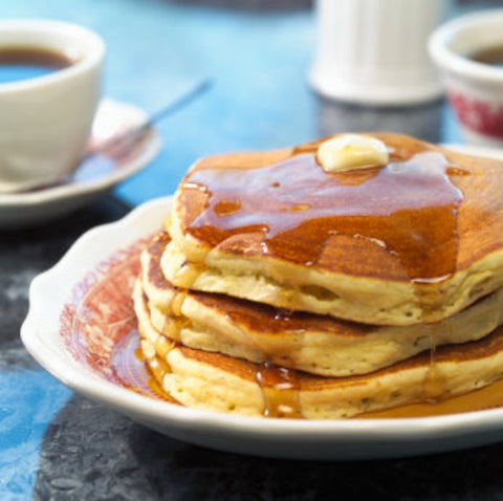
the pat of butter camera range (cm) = 56
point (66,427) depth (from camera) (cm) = 56
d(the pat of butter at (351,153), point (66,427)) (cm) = 14
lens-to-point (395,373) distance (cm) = 53
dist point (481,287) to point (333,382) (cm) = 6
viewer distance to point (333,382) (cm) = 52
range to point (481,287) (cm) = 53
